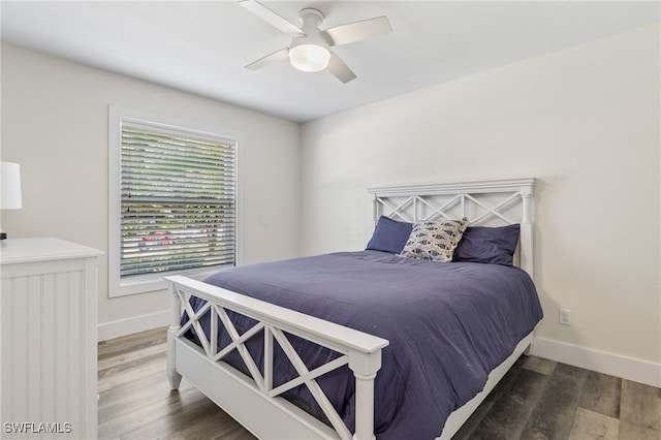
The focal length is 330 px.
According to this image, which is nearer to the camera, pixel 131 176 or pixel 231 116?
pixel 131 176

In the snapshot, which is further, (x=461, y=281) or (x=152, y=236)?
(x=152, y=236)

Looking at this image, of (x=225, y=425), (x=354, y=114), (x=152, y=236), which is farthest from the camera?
(x=354, y=114)

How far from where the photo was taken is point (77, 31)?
7.48ft

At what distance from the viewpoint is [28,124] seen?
8.29 ft

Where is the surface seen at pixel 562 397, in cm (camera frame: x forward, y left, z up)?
(199, -140, -107)

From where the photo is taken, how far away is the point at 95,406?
1.44 m

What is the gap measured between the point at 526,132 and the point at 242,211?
2.98 meters

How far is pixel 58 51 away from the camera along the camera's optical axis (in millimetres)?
2547

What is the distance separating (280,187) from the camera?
14.3ft

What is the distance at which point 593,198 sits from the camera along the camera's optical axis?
237cm

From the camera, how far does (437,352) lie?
1245 mm

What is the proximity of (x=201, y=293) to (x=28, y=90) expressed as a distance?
227 centimetres

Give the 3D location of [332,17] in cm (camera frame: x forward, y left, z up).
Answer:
(207, -1, 128)

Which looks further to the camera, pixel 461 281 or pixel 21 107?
pixel 21 107

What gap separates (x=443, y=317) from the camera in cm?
140

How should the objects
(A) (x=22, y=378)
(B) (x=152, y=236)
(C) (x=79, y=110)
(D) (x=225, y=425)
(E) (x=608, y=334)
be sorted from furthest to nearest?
(B) (x=152, y=236) → (C) (x=79, y=110) → (E) (x=608, y=334) → (D) (x=225, y=425) → (A) (x=22, y=378)

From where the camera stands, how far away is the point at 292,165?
4.52 meters

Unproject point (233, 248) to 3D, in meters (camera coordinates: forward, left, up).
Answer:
(3.91, 1.15, -0.34)

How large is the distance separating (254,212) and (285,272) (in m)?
2.20

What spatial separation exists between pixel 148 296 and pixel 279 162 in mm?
2183

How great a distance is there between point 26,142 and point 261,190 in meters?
2.20

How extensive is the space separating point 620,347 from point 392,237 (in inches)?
70.5
